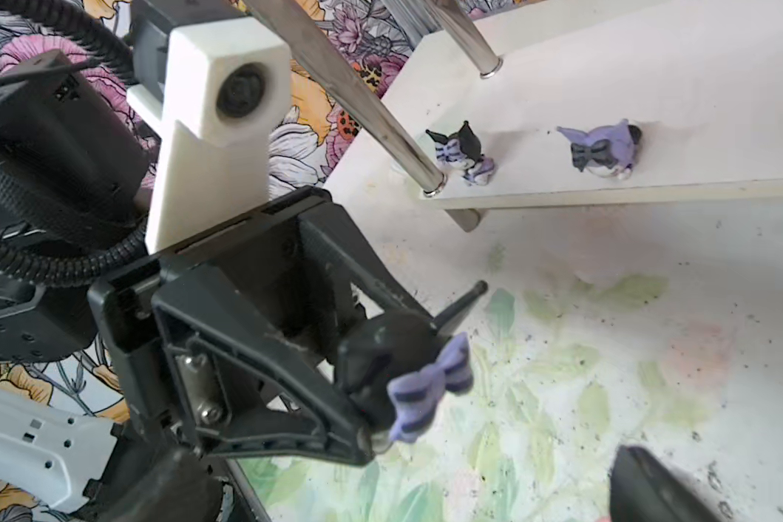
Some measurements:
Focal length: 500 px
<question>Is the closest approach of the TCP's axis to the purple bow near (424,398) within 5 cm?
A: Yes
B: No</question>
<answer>A: Yes</answer>
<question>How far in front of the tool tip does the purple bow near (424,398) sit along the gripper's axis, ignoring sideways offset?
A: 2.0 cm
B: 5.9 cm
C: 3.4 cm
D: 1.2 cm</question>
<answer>C: 3.4 cm</answer>
